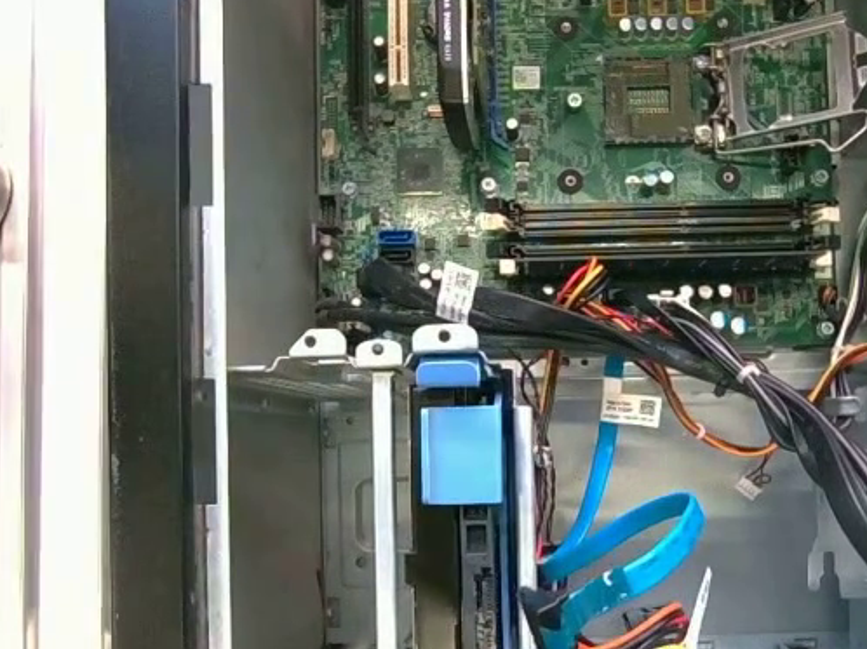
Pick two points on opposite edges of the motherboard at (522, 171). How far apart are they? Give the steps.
Actual size: about 24.4 cm
Opposite edges: (319, 171), (833, 171)
Size in the image = 833 - 319 = 514 px
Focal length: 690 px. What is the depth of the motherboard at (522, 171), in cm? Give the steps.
Distance from the camera = focal length * actual size / size in the image = 690 * 24.4 / 514 = 32.8 cm
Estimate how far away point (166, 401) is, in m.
0.168
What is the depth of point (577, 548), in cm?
23.6
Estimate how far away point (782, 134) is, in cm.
32.0
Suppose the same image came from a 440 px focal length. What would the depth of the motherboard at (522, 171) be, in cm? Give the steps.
Distance from the camera = focal length * actual size / size in the image = 440 * 24.4 / 514 = 20.9 cm
